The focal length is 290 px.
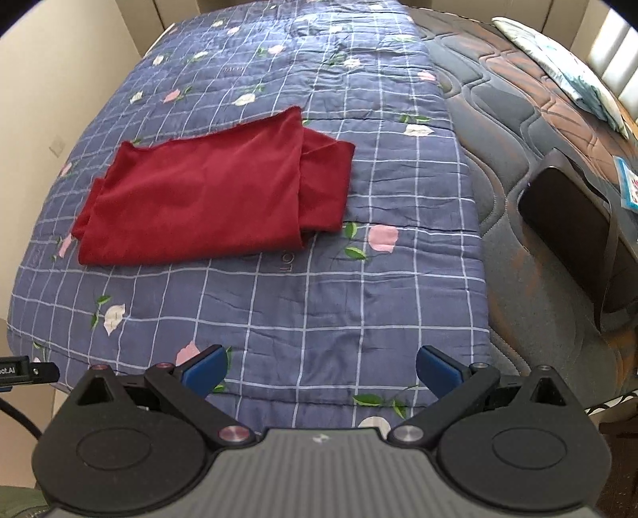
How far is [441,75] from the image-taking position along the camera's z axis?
0.585 m

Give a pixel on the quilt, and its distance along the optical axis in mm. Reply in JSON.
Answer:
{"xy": [319, 295], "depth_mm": 360}

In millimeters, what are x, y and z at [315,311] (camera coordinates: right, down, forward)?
(-8, 41, 353)

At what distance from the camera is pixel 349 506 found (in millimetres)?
38

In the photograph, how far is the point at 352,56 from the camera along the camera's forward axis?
56.4cm

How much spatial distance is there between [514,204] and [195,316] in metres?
0.542

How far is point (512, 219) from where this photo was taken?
1.394 ft

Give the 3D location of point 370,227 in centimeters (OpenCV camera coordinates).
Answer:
(6.4, -6.6, 39.1)

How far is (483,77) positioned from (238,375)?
0.905 meters

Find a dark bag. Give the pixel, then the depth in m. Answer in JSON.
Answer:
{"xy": [574, 223], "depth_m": 0.330}

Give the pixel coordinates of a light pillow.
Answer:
(566,72)

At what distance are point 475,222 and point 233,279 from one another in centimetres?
34.8

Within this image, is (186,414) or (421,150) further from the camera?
(421,150)

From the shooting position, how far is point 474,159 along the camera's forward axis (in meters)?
0.473

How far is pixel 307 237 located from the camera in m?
0.392

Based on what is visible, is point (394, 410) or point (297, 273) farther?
point (297, 273)

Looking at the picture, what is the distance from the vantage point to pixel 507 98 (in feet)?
1.820

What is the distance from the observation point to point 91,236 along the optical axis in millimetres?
388

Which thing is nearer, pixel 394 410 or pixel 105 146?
pixel 394 410

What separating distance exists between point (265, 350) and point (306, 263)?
12.0 centimetres
